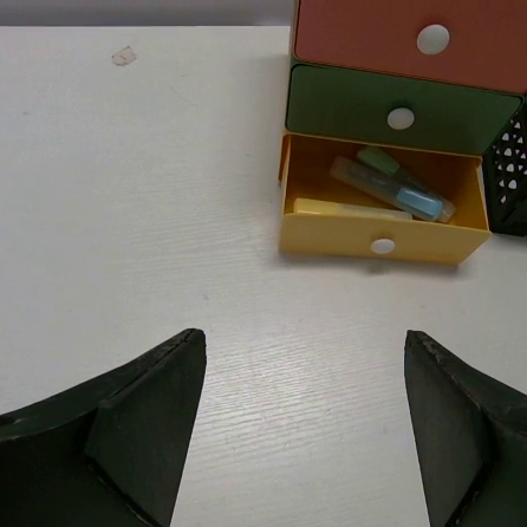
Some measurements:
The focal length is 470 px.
Is the drawer box at pixel <405, 114> within a radius of 10 cm around the gripper fingertips? (Y/N)
N
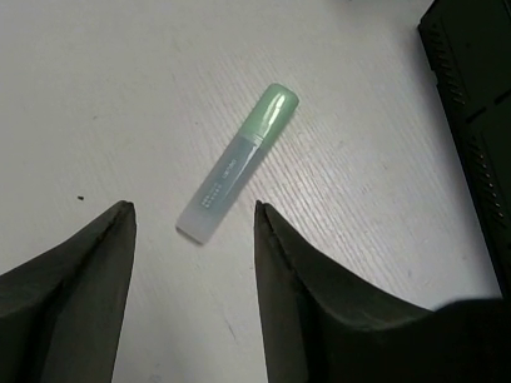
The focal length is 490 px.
Is the green pen within a radius of 10 cm around the gripper fingertips? (Y/N)
N
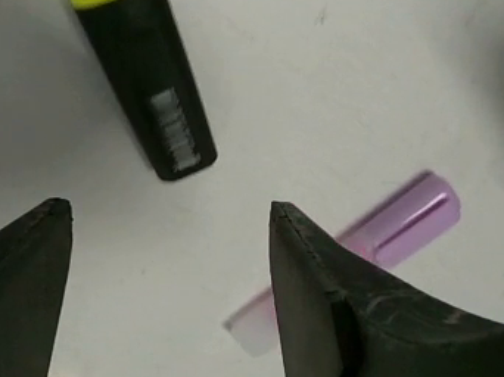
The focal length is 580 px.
Is the black pen at pixel <120, 18> within a radius of 3 cm around the gripper fingertips? (Y/N)
N
